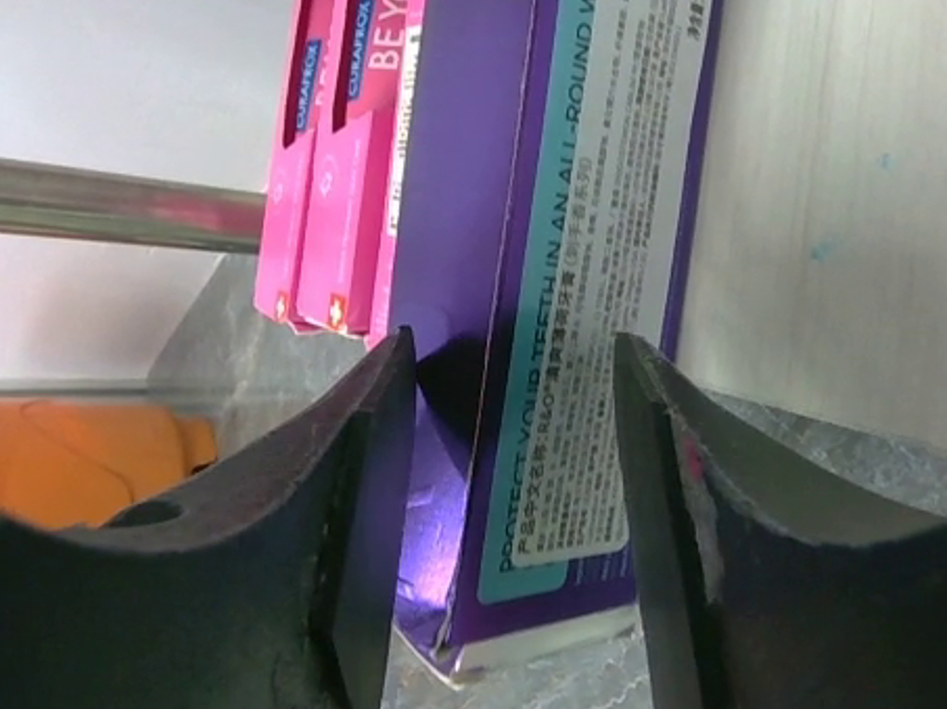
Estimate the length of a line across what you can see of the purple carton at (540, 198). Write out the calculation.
Real size ≈ 5.8 cm
Opposite edges: (405, 181), (691, 218)
Size in the image = √((691 - 405)² + (218 - 181)²) = 288 px
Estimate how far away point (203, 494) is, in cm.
7.9
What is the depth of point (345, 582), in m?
0.08
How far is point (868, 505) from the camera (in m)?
0.07
